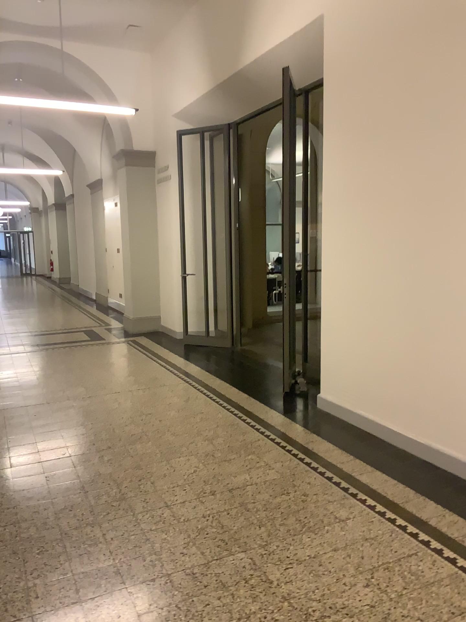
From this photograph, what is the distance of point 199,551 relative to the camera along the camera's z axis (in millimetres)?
2553

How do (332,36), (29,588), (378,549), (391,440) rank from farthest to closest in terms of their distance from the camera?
(332,36)
(391,440)
(378,549)
(29,588)

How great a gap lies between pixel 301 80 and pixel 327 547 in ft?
12.5

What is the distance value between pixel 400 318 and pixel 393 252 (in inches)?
19.0

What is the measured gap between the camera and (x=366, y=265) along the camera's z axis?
4.05m

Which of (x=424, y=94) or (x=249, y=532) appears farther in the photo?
(x=424, y=94)

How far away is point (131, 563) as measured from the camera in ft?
8.08

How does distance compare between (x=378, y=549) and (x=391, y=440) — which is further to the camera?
(x=391, y=440)

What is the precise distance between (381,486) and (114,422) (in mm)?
2237

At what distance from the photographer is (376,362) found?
4031mm

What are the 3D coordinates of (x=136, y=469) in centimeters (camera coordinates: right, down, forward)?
(-65, 111, 347)

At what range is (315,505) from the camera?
117 inches

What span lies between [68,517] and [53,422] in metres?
1.59

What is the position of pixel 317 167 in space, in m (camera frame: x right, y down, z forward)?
(0.76, -1.21, 4.57)

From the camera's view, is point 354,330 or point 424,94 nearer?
point 424,94

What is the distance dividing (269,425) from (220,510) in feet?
4.69

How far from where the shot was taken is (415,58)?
344 cm

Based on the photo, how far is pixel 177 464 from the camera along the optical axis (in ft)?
11.7

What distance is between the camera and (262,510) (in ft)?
9.62

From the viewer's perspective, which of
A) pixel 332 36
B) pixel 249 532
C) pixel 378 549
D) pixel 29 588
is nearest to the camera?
pixel 29 588

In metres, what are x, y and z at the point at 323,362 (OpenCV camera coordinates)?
(0.82, 0.52, 4.64)

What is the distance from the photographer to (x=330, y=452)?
372 cm

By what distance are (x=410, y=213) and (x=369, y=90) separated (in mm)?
1038
